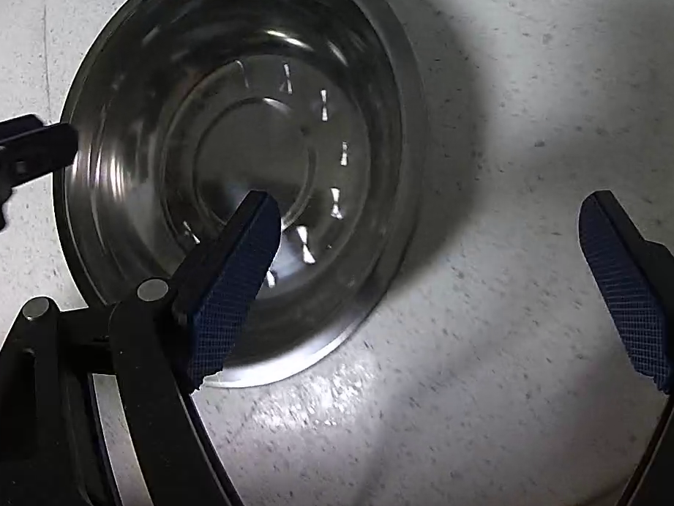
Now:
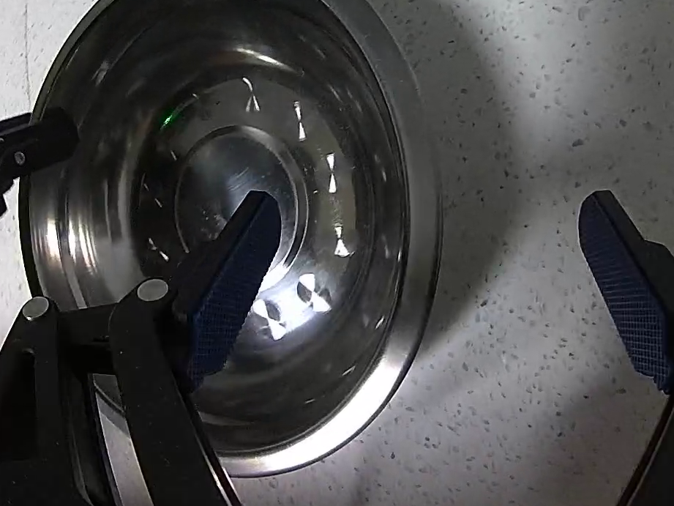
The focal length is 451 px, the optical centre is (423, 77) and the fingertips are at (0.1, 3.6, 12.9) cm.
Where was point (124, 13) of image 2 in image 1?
[156, 5]
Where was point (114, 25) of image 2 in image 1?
[145, 16]
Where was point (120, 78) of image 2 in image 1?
[151, 60]
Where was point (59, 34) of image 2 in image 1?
[81, 38]
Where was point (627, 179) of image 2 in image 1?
[582, 175]
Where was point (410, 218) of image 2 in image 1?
[398, 199]
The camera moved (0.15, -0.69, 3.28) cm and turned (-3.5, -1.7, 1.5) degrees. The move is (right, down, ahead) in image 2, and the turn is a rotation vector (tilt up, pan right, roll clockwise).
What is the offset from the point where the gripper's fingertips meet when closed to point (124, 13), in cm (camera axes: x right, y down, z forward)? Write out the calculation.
Same point in image 1: (156, 5)
Lens distortion: too large to triangulate
Depth by eye: about 15.7 cm
Right of the camera: about -12.5 cm
Down from the camera: about -2.7 cm
Offset = (right, down, depth) - fingertips = (-12.5, -2.7, 15.7) - (0.1, 3.6, 12.9) = (-12.6, -6.3, 2.8) cm
Between the fingers? no
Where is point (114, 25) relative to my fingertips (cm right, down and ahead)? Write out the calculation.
Same point in image 1: (145, 16)
Lens distortion: too large to triangulate
Depth by eye: about 15.8 cm
Right of the camera: about -13.2 cm
Down from the camera: about -2.2 cm
Offset = (right, down, depth) - fingertips = (-13.2, -2.2, 15.8) - (0.1, 3.6, 12.9) = (-13.3, -5.8, 2.9) cm
Between the fingers? no
